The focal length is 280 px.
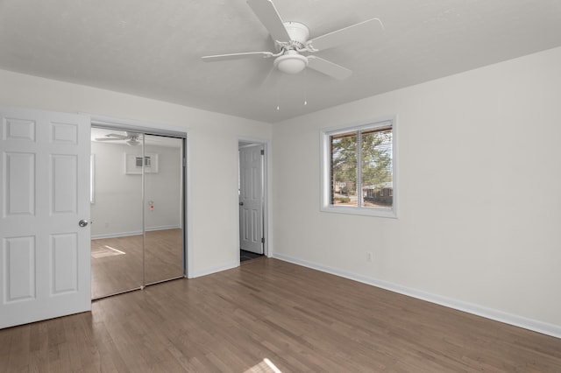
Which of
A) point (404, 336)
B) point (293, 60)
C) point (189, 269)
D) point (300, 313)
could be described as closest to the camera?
point (293, 60)

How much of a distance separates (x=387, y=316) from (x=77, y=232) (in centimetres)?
346

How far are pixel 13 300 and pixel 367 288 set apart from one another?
3.90m

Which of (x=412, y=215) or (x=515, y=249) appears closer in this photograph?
(x=515, y=249)

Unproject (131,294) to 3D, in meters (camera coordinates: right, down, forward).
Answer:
(-1.90, 1.38, 3.57)

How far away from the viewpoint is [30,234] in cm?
286

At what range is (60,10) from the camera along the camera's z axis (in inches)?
74.6

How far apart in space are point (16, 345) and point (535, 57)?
5325mm

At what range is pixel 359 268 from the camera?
3992mm

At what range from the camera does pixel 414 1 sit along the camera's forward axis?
183cm

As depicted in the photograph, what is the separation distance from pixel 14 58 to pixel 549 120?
492cm

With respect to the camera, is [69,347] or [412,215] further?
[412,215]

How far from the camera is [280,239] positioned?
5.23 m

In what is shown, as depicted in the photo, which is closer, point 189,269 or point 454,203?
point 454,203

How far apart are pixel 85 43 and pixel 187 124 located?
1.90 metres

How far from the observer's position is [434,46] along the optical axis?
244 centimetres

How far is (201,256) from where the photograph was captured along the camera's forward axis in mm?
4332

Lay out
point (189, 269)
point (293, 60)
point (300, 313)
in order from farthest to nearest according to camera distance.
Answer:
point (189, 269), point (300, 313), point (293, 60)

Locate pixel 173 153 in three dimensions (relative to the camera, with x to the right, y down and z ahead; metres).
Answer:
(-1.58, -0.49, 4.16)

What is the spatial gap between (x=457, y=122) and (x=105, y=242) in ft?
14.7

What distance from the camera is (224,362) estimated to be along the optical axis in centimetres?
220

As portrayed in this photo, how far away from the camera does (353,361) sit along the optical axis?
2.21 meters

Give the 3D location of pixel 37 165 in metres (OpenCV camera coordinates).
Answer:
(-2.50, -0.21, 2.89)
